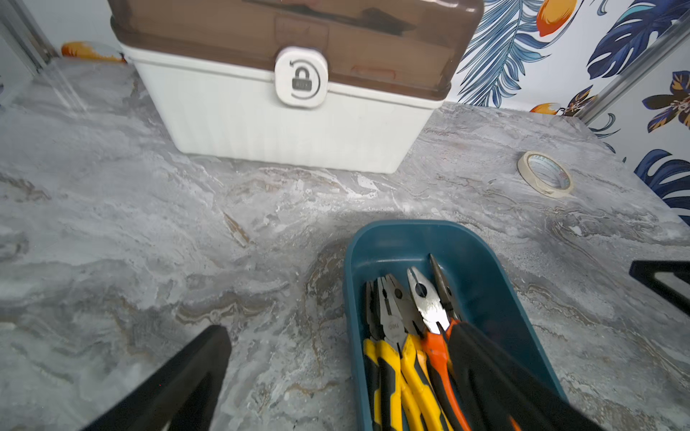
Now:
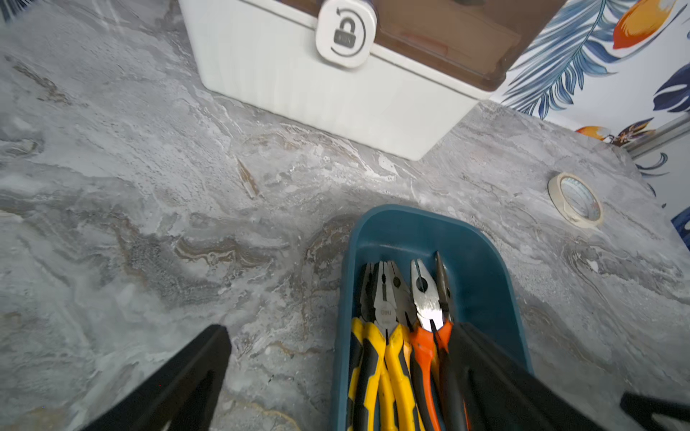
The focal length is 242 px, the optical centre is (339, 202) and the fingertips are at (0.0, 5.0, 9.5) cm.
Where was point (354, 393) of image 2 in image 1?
[379, 417]
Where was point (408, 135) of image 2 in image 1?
[380, 152]
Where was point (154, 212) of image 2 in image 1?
[149, 284]
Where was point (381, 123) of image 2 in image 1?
[352, 147]
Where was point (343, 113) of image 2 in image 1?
[316, 147]
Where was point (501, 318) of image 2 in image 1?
[502, 303]
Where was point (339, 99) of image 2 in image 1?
[310, 136]
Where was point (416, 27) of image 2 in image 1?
[363, 61]
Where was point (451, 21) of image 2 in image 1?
[391, 50]
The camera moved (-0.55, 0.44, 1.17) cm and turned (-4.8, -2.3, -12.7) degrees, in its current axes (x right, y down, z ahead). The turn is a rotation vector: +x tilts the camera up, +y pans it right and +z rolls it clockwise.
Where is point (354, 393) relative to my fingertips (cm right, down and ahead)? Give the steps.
Same point in image 1: (379, 417)
Lens distortion: small, but non-square pixels can throw off triangulation
Estimated depth ≈ 19.0 cm
Right of the camera ≈ 1.1 cm
Down from the camera ≈ 14.2 cm
Offset = (right, down, depth) - fingertips = (1.1, 14.2, 19.0) - (0.0, 5.0, 9.5) = (1.1, 9.2, 9.5) cm
Between the fingers? no
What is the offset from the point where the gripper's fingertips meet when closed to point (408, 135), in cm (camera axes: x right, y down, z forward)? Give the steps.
Same point in image 1: (380, 152)
Lens distortion: small
With the camera's turn undone = (380, 152) rotated by (4.8, 2.3, 12.7) degrees = (403, 142)
Disparity in y = 142 - 135 = 7 px, too small to triangulate
Estimated depth ≈ 30.5 cm
Right of the camera ≈ 8.7 cm
Down from the camera ≈ -8.0 cm
Offset = (right, down, depth) - fingertips = (8.7, -8.0, 30.5) - (0.0, 5.0, 9.5) = (8.7, -13.0, 21.0) cm
Between the fingers? no
